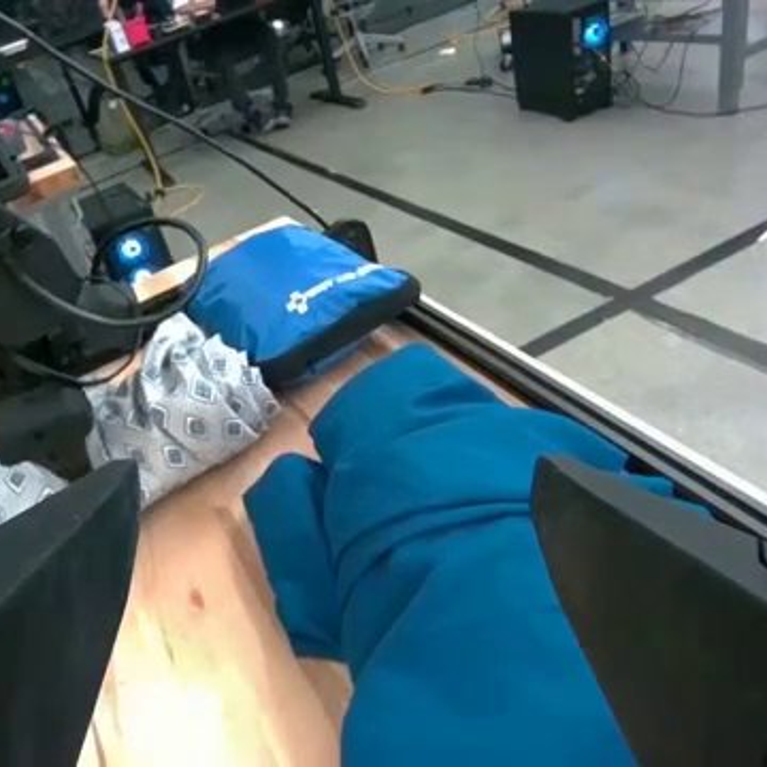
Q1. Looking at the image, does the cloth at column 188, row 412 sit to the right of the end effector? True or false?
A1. False

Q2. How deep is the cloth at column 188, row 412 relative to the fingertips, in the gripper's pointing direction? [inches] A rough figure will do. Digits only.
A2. 14

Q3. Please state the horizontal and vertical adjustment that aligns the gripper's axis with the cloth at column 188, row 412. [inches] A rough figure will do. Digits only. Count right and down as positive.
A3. (-3, 5)

